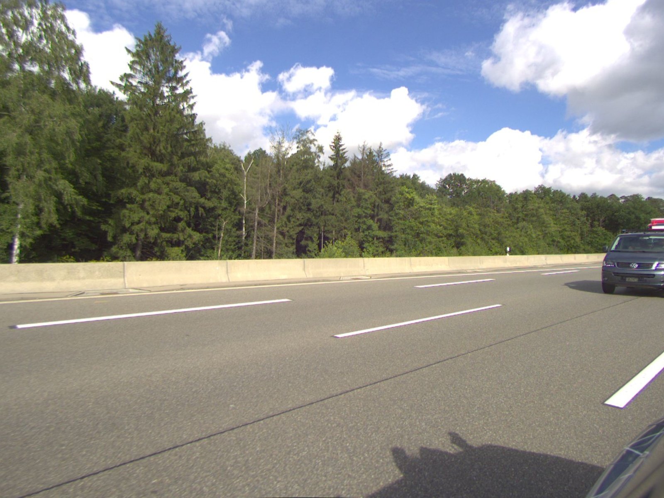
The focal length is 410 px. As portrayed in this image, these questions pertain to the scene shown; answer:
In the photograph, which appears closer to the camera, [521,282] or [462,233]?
[521,282]

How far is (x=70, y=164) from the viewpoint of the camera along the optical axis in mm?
30670

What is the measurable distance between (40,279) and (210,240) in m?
38.8

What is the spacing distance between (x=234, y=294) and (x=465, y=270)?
1552cm

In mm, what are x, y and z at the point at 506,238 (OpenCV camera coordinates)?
(32256, -1937, 78756)

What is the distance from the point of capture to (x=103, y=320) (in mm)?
7588

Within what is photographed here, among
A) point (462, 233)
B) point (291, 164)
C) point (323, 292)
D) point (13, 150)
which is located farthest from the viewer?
point (462, 233)

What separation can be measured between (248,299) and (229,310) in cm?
181

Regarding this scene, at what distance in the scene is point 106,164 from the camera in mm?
43721

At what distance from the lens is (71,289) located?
11200 millimetres

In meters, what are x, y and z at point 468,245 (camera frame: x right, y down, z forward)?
(22.10, -0.50, 68.66)

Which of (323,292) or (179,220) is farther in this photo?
(179,220)

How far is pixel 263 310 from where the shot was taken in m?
8.92

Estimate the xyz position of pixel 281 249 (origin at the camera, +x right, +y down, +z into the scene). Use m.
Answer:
(-5.81, 0.00, 47.11)

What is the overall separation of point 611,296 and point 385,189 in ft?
170

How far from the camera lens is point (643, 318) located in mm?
8957

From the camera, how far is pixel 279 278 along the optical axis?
15.9m

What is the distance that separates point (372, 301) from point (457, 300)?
242 cm

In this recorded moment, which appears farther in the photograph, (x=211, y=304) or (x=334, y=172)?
(x=334, y=172)

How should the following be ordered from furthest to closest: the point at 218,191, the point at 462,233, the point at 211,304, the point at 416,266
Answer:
1. the point at 462,233
2. the point at 218,191
3. the point at 416,266
4. the point at 211,304

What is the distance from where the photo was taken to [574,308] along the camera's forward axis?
33.0 ft

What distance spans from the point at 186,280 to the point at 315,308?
6008 mm

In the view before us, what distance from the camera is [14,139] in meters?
24.6
